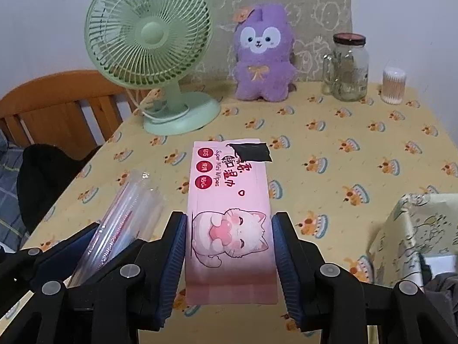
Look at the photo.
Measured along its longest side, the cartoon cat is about 1.3 in.
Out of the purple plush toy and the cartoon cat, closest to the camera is the cartoon cat.
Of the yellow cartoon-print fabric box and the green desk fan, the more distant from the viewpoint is the green desk fan.
